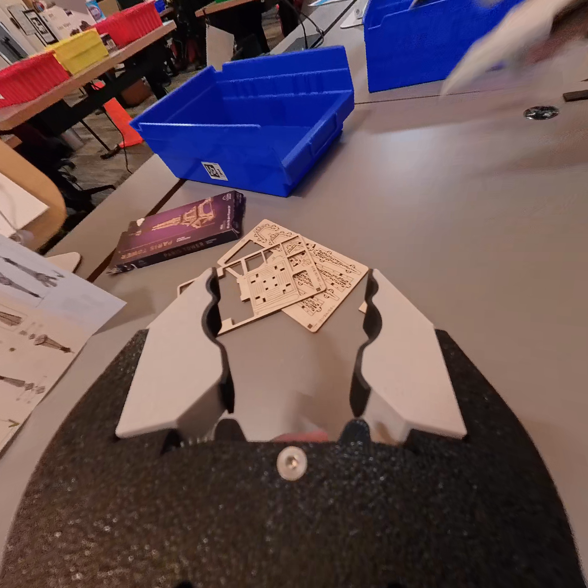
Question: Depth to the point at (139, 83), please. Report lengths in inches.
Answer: 140.7 inches

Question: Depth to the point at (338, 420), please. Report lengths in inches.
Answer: 7.4 inches

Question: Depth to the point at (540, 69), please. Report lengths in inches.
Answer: 14.6 inches

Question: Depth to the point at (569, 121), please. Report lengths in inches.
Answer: 11.8 inches

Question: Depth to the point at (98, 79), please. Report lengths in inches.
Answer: 56.5 inches

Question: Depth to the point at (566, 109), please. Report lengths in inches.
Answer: 12.3 inches

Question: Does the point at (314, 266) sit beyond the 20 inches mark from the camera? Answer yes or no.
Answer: no

